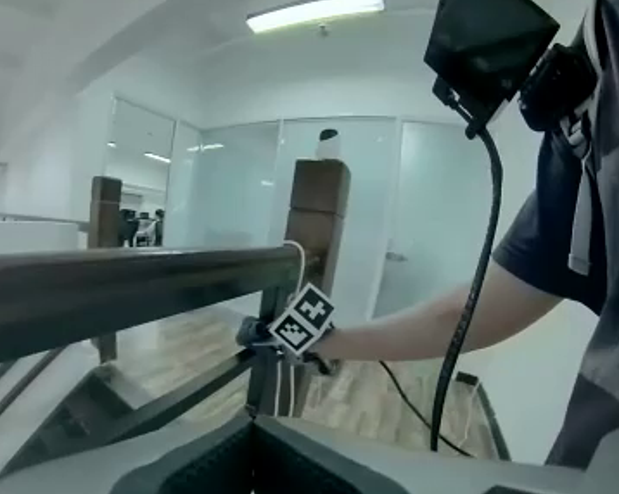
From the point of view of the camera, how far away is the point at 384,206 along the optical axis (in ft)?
8.857

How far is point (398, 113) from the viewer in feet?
8.638

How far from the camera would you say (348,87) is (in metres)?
2.800

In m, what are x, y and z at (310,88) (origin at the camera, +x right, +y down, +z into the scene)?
(0.069, -1.863, 2.948)

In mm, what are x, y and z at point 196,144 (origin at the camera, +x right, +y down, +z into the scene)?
(-1569, -1545, 3486)

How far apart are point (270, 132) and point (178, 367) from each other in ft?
9.245

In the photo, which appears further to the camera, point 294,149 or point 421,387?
point 294,149

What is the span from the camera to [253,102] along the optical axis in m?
3.205

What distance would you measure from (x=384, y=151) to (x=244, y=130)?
1768 mm

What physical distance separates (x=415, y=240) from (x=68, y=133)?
3.704 m

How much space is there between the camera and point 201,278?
323 millimetres

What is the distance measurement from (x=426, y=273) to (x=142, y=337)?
2.788 meters

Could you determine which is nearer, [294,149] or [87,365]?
[87,365]

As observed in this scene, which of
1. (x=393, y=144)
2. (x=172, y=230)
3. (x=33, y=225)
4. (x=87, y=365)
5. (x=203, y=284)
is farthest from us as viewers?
(x=172, y=230)

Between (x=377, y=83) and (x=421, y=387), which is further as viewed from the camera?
(x=377, y=83)

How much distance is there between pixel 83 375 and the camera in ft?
4.124

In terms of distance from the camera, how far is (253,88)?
3208 millimetres

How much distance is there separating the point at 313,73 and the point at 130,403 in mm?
3672

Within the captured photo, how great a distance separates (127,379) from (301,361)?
1699 millimetres

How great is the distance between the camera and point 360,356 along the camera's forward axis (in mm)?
401

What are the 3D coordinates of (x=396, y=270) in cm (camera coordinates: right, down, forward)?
(88.3, 22.0, 264.7)

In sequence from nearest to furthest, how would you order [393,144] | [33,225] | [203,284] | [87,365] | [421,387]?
[203,284], [33,225], [87,365], [421,387], [393,144]

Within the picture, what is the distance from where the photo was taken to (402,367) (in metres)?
2.509
